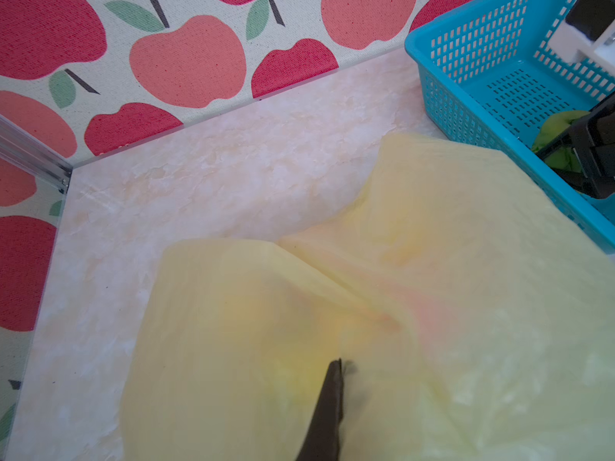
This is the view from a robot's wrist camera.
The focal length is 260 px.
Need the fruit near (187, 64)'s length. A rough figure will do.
Around 19 cm long.

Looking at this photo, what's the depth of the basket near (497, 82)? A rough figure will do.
Roughly 43 cm from the viewpoint.

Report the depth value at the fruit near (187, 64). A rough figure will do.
Estimated at 45 cm.

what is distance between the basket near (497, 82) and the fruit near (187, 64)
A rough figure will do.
Roughly 53 cm in a straight line.

